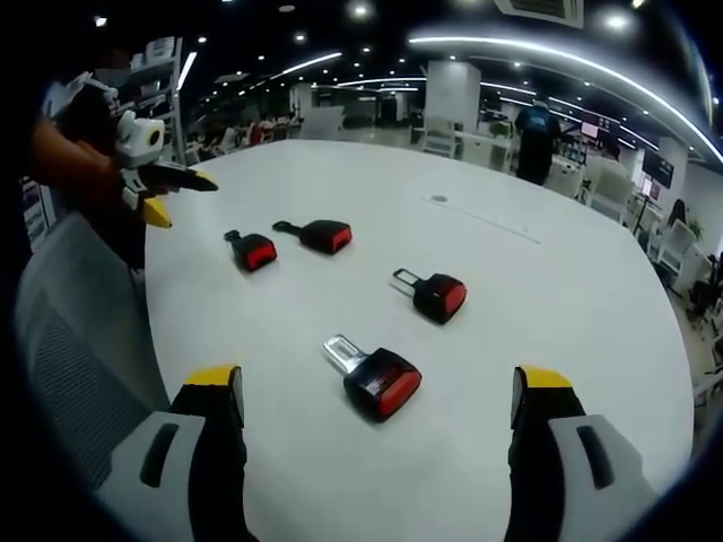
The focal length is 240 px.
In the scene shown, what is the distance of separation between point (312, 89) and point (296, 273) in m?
6.501

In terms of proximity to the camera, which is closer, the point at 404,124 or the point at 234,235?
the point at 234,235

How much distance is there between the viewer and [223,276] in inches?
11.92

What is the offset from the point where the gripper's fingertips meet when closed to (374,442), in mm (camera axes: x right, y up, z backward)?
(0, -71, -18)

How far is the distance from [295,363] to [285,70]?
6.718 meters

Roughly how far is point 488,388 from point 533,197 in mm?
812

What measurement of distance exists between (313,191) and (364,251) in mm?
325

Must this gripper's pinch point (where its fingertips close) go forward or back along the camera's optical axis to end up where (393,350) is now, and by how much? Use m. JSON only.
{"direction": "forward", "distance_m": 0.091}

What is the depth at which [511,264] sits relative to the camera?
0.339m

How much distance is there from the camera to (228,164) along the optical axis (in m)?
1.059

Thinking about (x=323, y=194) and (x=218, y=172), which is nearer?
(x=323, y=194)

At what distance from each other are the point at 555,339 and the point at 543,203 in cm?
65.7

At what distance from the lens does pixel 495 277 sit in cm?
31.1

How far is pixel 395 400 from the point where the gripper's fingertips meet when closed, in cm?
5.2

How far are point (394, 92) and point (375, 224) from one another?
19.282 ft

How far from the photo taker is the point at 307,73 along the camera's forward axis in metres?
4.425

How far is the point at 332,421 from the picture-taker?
157 mm

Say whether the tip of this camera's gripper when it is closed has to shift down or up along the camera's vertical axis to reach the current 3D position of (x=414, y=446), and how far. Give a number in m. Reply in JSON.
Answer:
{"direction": "down", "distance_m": 0.075}

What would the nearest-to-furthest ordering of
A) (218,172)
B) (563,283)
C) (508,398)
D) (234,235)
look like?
(508,398)
(563,283)
(234,235)
(218,172)

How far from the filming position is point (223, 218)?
471 millimetres

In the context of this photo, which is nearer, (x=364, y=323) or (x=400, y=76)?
(x=364, y=323)

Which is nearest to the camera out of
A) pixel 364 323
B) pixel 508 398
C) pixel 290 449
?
pixel 290 449

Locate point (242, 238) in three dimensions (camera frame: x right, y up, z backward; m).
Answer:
(-0.197, 0.042, -0.334)

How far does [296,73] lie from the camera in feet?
14.246

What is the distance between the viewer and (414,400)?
17.4cm

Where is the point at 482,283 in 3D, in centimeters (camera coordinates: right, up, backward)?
(15.6, -2.5, -29.9)

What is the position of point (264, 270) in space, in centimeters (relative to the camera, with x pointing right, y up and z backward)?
(-14.7, -0.7, -31.7)
